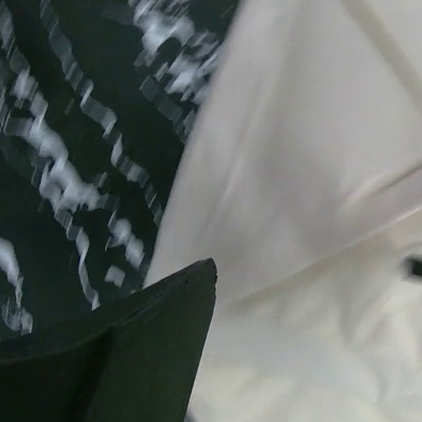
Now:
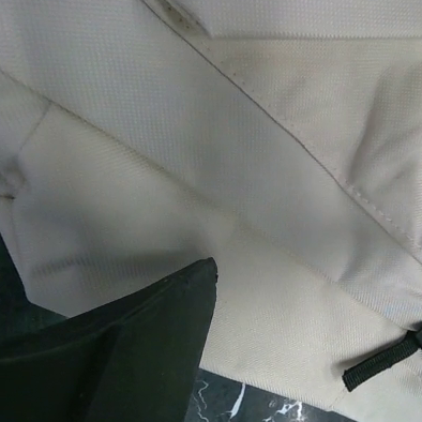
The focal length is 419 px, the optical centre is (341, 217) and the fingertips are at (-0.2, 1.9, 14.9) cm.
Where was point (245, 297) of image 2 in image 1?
[322, 417]
